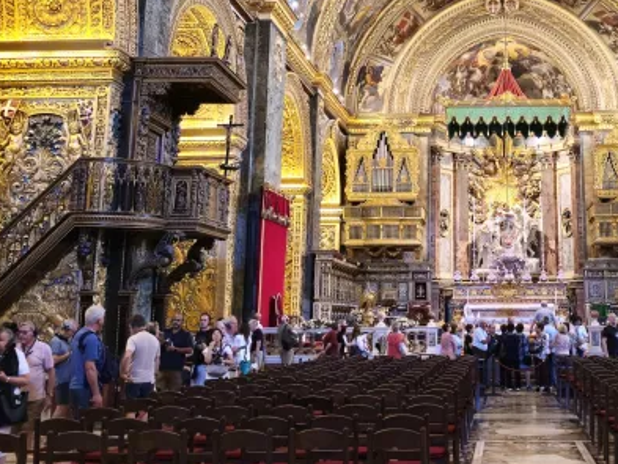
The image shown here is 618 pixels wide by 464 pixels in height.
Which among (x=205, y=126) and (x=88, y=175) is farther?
(x=205, y=126)

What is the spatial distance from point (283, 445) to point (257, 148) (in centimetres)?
1297

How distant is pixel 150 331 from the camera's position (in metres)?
11.2

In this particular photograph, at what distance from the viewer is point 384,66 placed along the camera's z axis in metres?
29.8

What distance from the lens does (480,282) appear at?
98.5ft

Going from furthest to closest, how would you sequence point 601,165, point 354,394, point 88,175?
point 601,165 → point 88,175 → point 354,394

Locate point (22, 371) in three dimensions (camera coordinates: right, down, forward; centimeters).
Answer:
(-237, 114, 837)

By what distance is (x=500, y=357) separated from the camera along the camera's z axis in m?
18.9

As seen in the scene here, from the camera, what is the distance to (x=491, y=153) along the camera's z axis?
31.8 metres

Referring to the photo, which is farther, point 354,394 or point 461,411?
point 461,411

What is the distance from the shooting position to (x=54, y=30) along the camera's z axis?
1293 cm

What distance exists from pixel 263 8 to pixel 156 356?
1065 cm

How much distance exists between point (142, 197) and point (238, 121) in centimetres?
643

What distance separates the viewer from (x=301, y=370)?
12.0 meters

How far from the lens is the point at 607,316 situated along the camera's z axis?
990 inches

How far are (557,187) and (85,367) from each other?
24.2 metres

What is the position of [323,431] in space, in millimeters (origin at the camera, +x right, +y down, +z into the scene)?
(99, 1111, 5387)

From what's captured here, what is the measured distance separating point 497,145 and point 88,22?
21306mm

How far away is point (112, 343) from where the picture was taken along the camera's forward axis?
12.6 metres

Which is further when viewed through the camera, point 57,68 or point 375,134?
point 375,134

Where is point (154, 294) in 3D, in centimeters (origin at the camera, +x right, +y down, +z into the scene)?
(-209, 83, 1335)

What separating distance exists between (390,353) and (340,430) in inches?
432

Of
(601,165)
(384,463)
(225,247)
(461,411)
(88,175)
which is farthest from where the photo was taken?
(601,165)
